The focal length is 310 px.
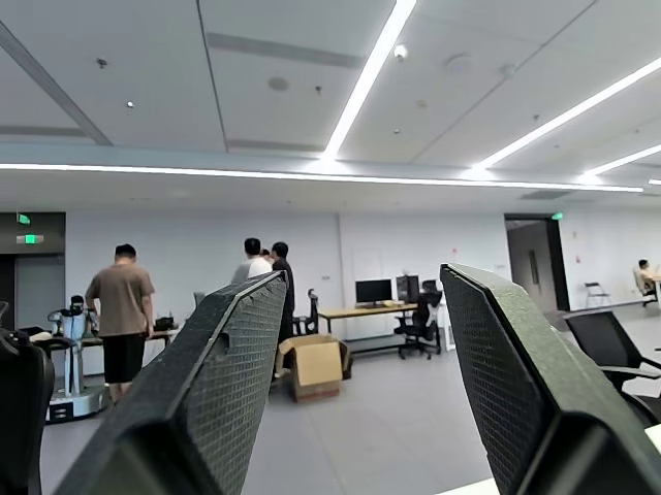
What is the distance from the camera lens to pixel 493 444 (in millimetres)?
69

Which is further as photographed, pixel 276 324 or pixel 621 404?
pixel 276 324

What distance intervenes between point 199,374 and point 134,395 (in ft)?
0.038

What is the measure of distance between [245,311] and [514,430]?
2.41 inches

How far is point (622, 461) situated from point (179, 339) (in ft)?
0.256

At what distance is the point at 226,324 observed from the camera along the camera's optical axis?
0.065m

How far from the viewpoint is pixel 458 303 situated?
3.33 inches

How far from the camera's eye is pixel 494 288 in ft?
0.231

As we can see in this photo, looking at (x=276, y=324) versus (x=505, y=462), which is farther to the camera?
(x=276, y=324)

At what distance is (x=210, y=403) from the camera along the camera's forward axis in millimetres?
61

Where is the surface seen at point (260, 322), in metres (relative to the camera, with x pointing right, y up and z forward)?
(-0.021, -0.015, 0.082)

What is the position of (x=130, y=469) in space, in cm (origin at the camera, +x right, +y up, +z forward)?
(-3.4, -3.4, 5.1)

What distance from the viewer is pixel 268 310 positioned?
8.7cm

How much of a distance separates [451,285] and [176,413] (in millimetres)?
72

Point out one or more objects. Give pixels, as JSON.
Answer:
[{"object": "open cardboard box", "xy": [315, 366]}, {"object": "office chair", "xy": [609, 347]}]

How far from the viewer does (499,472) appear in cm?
6.8

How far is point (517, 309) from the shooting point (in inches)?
2.56
